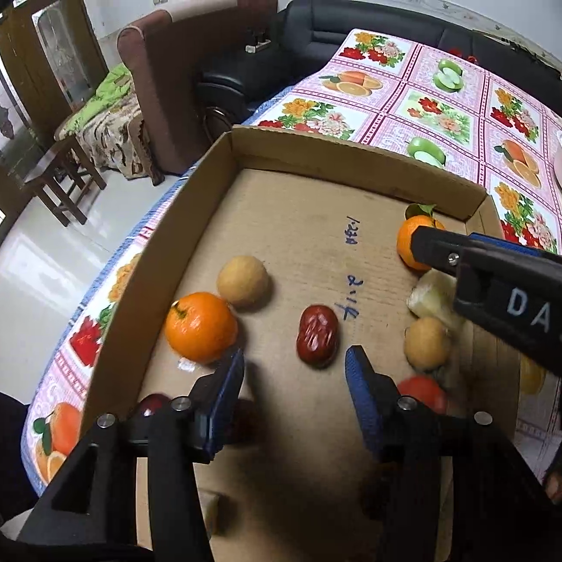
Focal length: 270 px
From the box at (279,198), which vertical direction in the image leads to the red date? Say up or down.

down

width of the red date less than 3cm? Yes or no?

yes

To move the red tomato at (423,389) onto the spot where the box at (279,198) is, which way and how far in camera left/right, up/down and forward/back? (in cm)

left 6.8cm, then up 10.8cm, then forward 8.1cm

